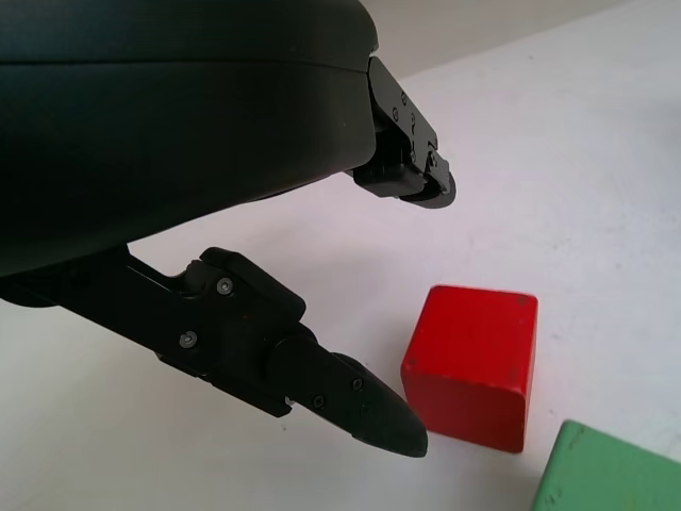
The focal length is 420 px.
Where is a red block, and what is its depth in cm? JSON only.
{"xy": [470, 366], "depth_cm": 16.4}
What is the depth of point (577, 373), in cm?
20.4
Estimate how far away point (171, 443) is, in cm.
23.6
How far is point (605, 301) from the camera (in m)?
0.229
